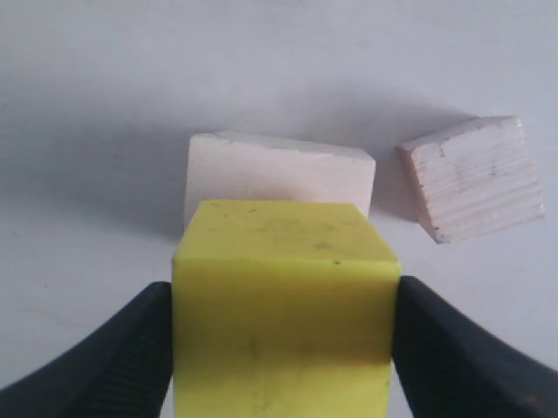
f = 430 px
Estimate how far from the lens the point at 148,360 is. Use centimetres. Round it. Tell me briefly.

Estimated at 10 centimetres.

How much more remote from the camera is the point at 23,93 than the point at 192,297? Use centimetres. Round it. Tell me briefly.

Roughly 17 centimetres.

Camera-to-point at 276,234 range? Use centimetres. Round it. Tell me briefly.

Somewhere near 12 centimetres.

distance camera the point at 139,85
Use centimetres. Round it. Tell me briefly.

It's 27 centimetres away.

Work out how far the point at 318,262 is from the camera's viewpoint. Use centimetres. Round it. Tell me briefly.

I'd say 10 centimetres.

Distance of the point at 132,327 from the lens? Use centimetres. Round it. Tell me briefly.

Estimated at 9 centimetres.

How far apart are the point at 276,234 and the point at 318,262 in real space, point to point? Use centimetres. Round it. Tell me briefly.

Best guess: 2 centimetres.

